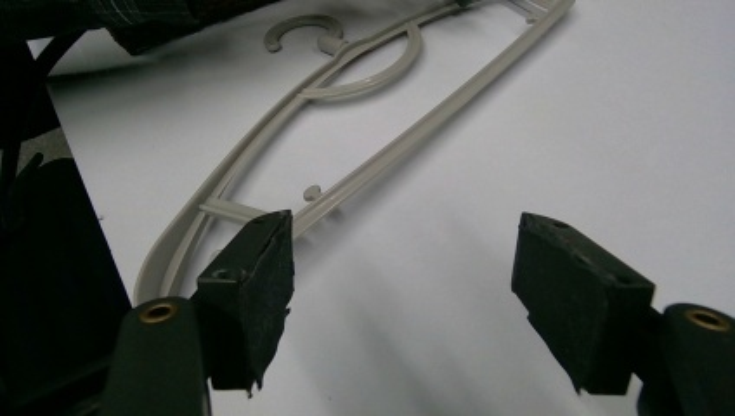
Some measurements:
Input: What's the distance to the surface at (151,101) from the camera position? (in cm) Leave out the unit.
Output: 28.1
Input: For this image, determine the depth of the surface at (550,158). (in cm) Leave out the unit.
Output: 22.3
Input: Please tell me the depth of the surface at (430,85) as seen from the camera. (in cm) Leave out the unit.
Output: 27.0
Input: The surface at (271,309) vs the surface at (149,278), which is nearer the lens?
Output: surface at (271,309)
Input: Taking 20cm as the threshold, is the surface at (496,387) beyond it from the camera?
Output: No
